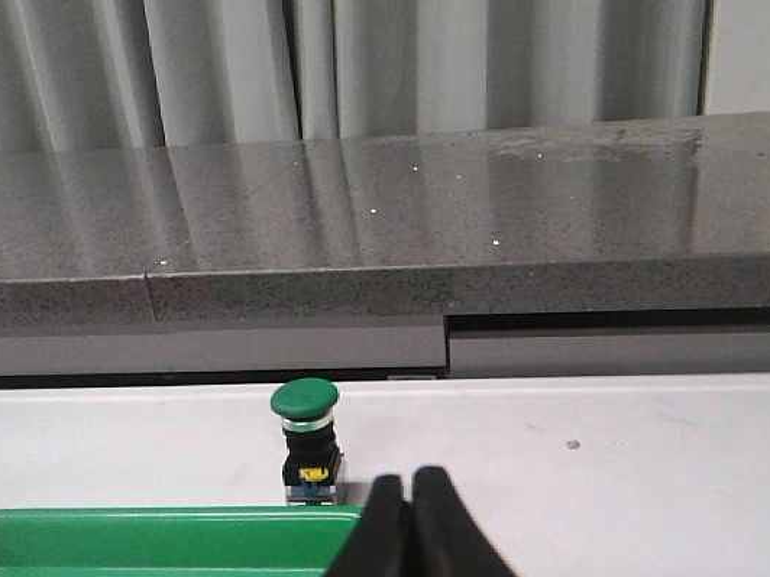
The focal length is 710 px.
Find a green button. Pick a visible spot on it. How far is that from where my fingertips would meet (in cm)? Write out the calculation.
Where the fingertips would meet: pixel (421, 525), depth ~ 11.7 cm
Green button: pixel (307, 398), depth ~ 39.6 cm
Forward = object depth - fingertip depth = 39.6 - 11.7 = 27.9 cm
Right of the fingertips ~ -5.6 cm
Down from the fingertips ~ 0.6 cm
Distance = sqrt(forward**2 + right**2 + down**2) = sqrt(27.9**2 + (-5.6)**2 + 0.6**2) = 28.5 cm
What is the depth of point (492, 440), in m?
0.482
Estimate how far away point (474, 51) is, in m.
0.899
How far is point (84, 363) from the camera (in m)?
0.596
